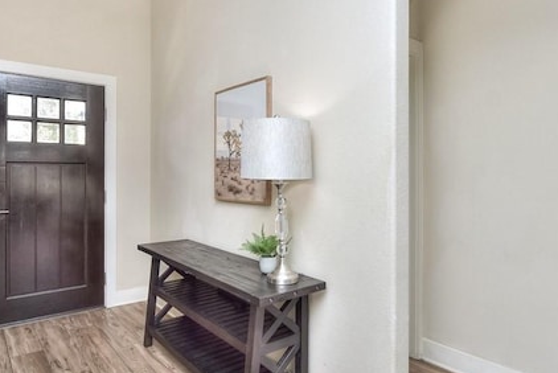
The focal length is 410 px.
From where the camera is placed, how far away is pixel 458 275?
246 centimetres

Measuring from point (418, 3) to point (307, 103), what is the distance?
120 cm

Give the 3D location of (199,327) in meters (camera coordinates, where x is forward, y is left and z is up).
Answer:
(2.70, 0.53, -0.92)

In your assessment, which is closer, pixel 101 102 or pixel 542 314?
pixel 542 314

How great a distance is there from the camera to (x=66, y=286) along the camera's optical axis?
3.30 metres

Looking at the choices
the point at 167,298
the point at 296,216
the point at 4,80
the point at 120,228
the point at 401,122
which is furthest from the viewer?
the point at 120,228

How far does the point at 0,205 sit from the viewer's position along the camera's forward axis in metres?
2.99

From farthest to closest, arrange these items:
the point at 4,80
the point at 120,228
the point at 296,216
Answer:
1. the point at 120,228
2. the point at 4,80
3. the point at 296,216

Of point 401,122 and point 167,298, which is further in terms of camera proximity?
point 167,298

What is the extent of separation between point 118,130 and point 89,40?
78 centimetres

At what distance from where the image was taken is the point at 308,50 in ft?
6.62

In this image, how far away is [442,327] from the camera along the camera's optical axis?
2544 mm

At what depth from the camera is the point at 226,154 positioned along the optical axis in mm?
2644

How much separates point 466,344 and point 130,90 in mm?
3224

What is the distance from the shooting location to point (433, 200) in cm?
258

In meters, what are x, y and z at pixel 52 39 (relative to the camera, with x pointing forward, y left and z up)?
(3.18, 1.82, 1.18)

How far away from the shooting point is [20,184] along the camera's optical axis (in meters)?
3.07

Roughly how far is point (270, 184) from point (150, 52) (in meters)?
2.18

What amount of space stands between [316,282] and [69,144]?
2.43m

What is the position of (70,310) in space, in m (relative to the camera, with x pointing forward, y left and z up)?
(3.33, 1.71, -1.01)

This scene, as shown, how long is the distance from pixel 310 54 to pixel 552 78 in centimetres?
122

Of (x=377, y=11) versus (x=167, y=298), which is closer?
(x=377, y=11)

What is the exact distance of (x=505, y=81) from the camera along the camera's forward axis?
2221 millimetres
